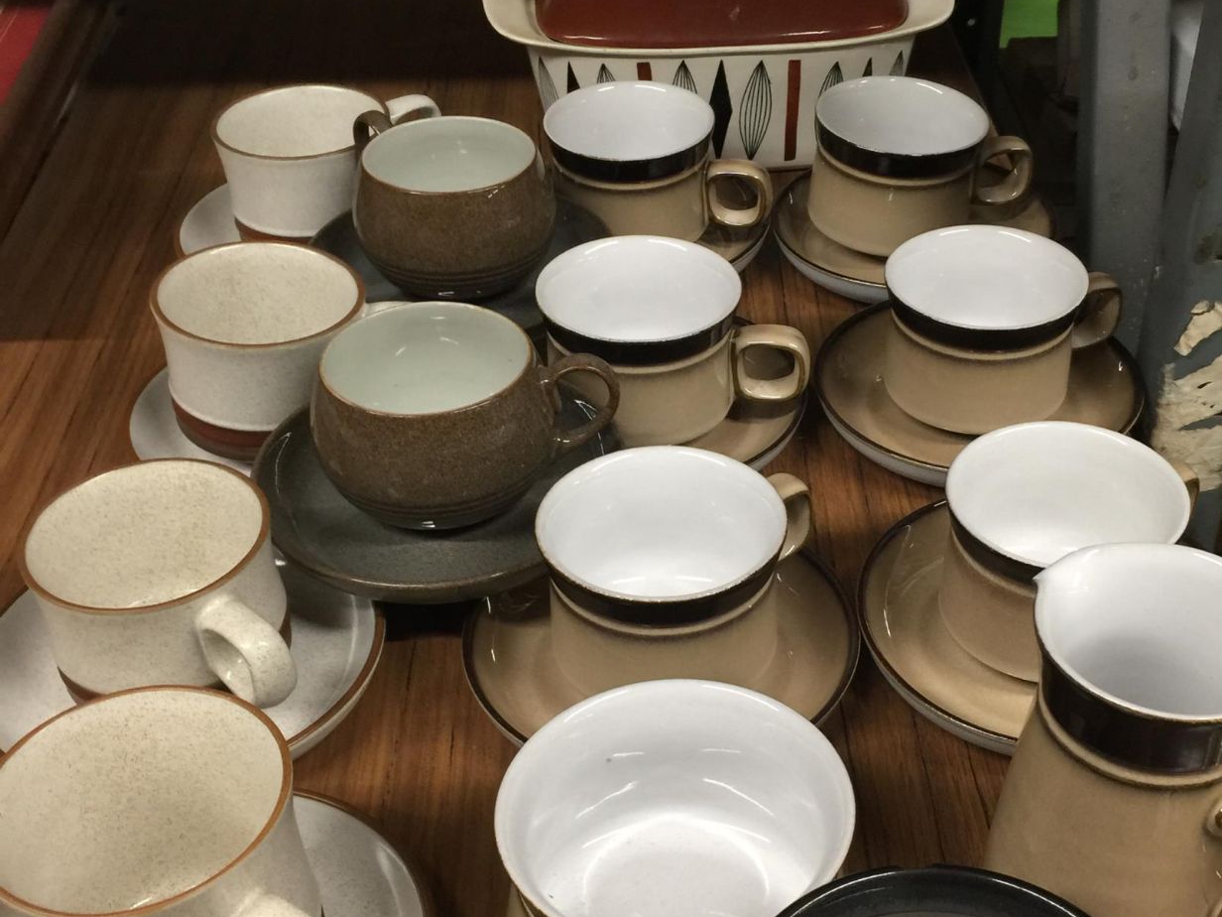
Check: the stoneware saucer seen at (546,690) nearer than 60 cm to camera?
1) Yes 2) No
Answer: 2
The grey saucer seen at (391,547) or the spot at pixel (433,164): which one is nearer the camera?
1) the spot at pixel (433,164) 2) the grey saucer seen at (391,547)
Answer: 2
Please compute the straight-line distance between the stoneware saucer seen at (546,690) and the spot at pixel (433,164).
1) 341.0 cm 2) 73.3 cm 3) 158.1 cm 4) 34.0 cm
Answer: 4
